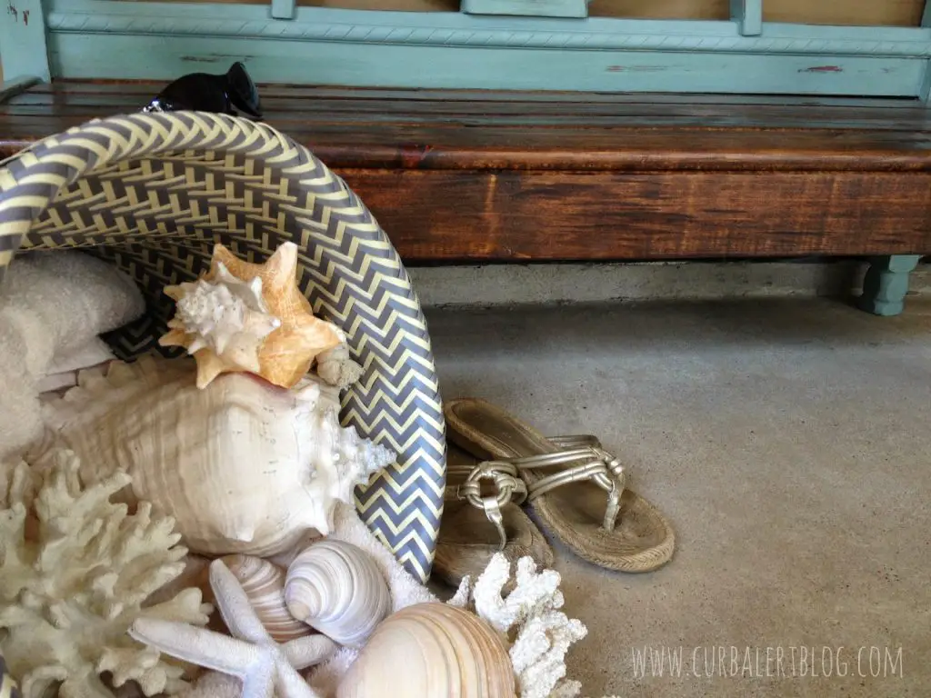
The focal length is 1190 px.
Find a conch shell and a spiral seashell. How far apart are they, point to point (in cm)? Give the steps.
Conch shell: pixel (217, 451), depth ≈ 68.0 cm
Spiral seashell: pixel (337, 591), depth ≈ 66.8 cm
Difference in the image plane ≈ 10.5 cm
Depth difference = 68.0 − 66.8 = 1.2 cm
Distance = √(difference in the image plane² + depth difference²) = √(10.5² + 1.2²) = 10.6 cm
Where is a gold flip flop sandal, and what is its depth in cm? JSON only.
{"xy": [568, 488], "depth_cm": 90.0}
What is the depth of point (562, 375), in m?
1.088
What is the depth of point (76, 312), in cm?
71.3
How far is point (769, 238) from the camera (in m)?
0.932
